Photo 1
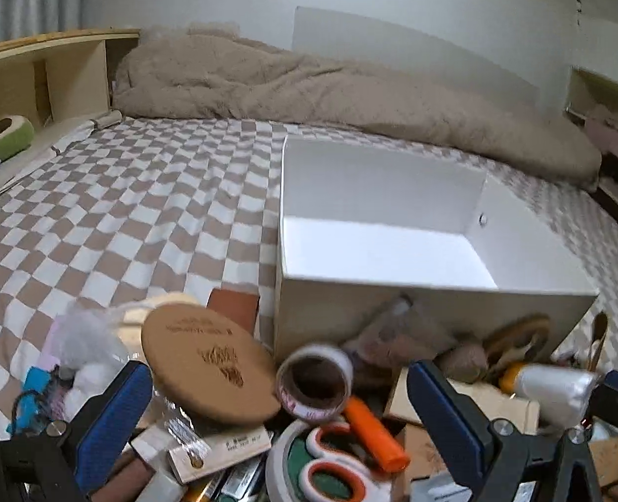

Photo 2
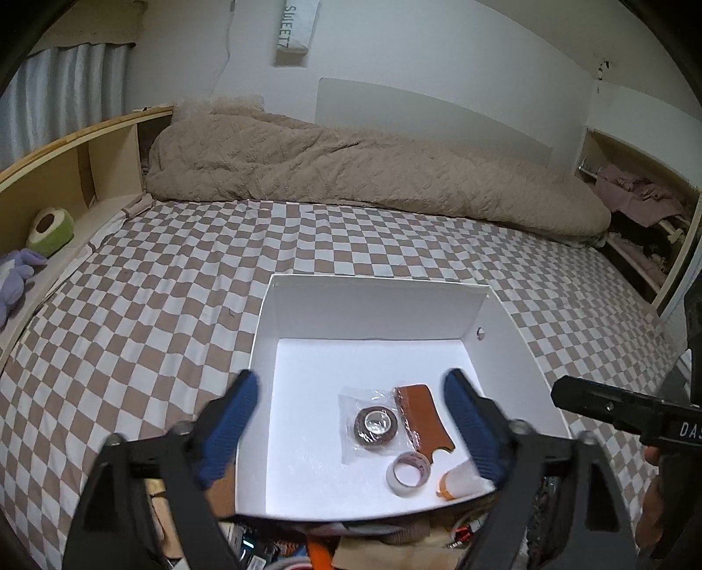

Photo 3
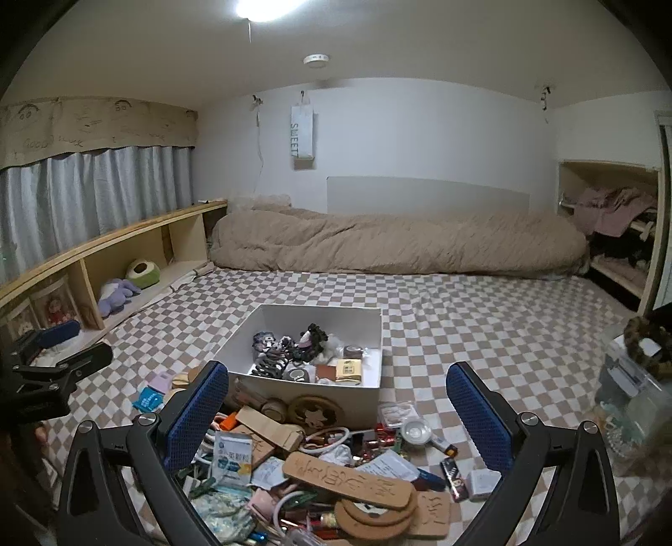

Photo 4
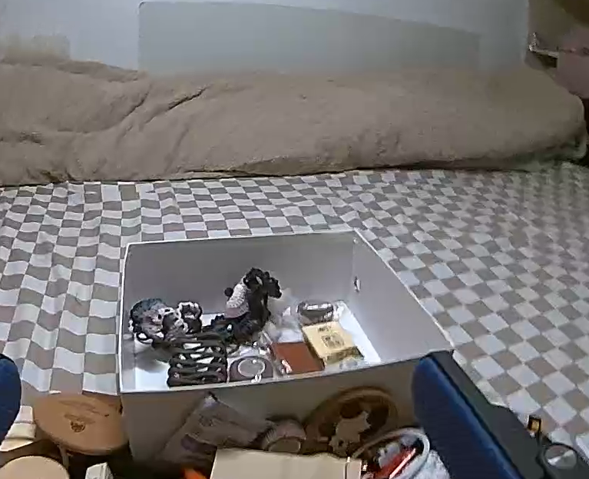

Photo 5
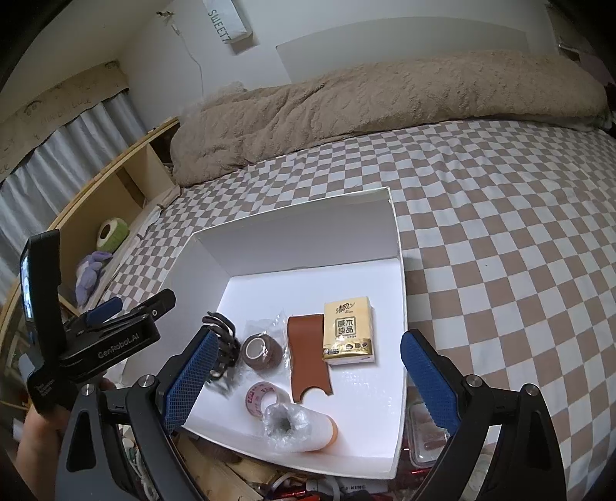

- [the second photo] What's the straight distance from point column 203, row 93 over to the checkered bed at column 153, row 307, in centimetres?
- 92.7 cm
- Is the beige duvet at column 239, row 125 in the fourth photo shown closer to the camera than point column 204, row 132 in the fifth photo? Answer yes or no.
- No
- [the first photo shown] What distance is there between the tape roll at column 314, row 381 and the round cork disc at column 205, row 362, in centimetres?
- 8.3 cm
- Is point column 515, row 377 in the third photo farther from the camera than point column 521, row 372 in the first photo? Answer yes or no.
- Yes
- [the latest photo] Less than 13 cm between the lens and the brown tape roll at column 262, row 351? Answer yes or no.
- No
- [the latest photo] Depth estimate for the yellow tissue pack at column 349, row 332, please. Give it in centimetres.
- 24.4 cm
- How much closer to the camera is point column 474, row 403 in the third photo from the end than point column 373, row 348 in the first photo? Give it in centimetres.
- 9.5 cm
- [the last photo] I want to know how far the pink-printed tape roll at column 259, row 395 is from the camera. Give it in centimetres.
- 24.2 cm
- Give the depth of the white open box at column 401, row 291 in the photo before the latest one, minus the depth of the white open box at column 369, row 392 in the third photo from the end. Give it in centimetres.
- 16.4 cm
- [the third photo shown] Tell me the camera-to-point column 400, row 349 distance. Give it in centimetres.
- 62.5 cm
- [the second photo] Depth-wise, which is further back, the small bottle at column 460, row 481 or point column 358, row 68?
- Point column 358, row 68
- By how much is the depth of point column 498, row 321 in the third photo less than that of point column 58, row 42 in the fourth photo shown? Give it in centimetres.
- 37.8 cm
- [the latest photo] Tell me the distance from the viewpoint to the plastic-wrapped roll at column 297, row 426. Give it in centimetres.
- 14.9 cm
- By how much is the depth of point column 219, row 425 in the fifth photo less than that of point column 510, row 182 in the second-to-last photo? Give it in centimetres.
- 97.1 cm
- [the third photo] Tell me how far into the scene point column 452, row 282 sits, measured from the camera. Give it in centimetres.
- 97.1 cm
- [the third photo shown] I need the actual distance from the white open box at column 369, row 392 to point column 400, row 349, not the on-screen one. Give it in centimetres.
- 28.4 cm
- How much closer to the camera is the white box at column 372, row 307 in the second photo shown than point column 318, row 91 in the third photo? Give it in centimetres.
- 72.8 cm
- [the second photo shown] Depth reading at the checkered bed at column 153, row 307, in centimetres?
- 37.6 cm
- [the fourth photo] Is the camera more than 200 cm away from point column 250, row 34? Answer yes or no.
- No
